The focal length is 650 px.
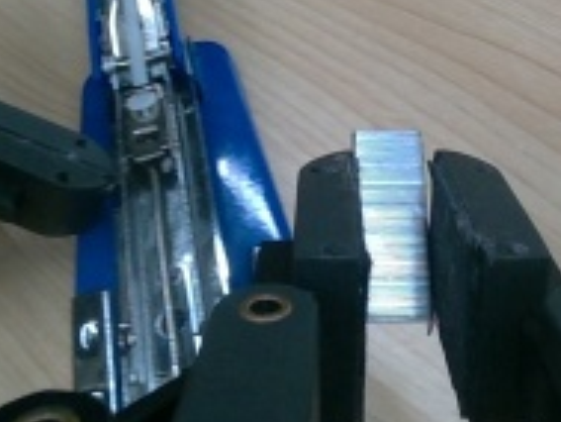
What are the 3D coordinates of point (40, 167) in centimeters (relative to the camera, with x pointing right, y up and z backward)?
(-5.5, 1.0, -15.4)

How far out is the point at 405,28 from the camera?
0.707ft

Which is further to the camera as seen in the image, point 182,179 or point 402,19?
point 402,19

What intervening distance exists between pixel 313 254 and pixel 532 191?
0.120m

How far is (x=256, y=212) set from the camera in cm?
17.0

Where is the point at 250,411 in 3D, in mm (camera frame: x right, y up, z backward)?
(-2, -17, -58)

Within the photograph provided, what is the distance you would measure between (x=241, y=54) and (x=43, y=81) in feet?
0.227

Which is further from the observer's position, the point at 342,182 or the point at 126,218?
the point at 126,218

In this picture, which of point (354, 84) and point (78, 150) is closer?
point (78, 150)

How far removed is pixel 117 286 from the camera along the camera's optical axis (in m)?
0.159

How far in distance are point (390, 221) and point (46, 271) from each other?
12.2cm

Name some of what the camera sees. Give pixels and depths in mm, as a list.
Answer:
- staple strip (393, 221): 95 mm

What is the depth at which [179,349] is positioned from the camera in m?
0.137

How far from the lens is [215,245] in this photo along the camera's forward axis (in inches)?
6.02

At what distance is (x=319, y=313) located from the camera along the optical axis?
0.247 ft

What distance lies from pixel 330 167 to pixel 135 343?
0.078 m

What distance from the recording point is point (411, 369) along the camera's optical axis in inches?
6.04

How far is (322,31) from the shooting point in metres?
0.221
